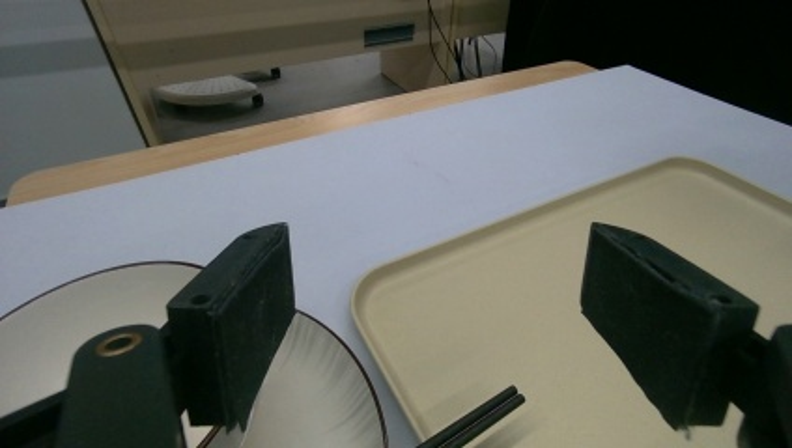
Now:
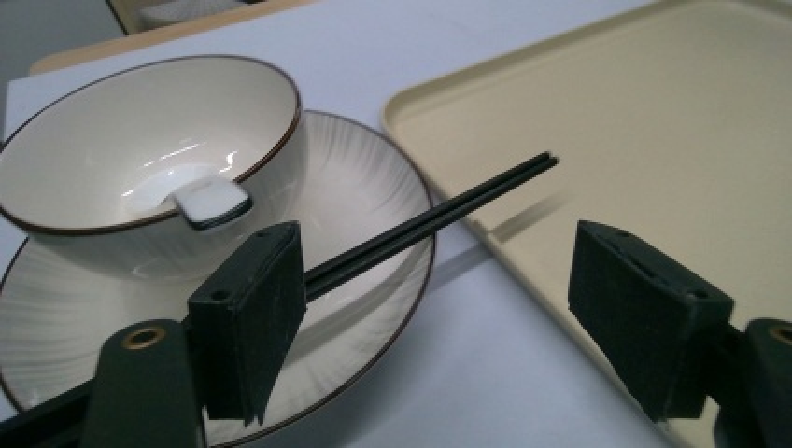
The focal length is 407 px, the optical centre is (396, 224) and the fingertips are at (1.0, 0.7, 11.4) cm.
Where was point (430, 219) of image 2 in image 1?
out of view
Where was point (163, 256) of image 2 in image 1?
out of view
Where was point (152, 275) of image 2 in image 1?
out of view
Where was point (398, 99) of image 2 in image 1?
[372, 277]
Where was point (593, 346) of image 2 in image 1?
out of view
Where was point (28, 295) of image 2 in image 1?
out of view
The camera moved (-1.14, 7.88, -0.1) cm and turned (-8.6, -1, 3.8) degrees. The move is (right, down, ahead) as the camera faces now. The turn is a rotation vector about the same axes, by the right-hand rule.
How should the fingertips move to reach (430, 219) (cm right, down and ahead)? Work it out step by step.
Same point in image 1: out of view, so can't triangulate
Depth: about 16.6 cm
Right of the camera = (x - centre x) * depth / focal length = (430 - 396) * 16.6 / 407 = 1.4 cm
Down from the camera = (y - centre y) * depth / focal length = (219 - 224) * 16.6 / 407 = -0.2 cm
Offset = (right, down, depth) - fingertips = (1.4, -0.2, 16.6) - (1.0, 0.7, 11.4) = (0.4, -0.9, 5.2) cm
Between the fingers? no
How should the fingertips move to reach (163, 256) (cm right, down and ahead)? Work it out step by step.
Same point in image 1: out of view, so can't triangulate
Depth: about 13.8 cm
Right of the camera = (x - centre x) * depth / focal length = (163 - 396) * 13.8 / 407 = -7.9 cm
Down from the camera = (y - centre y) * depth / focal length = (256 - 224) * 13.8 / 407 = 1.1 cm
Offset = (right, down, depth) - fingertips = (-7.9, 1.1, 13.8) - (1.0, 0.7, 11.4) = (-8.9, 0.4, 2.4) cm
Between the fingers? no
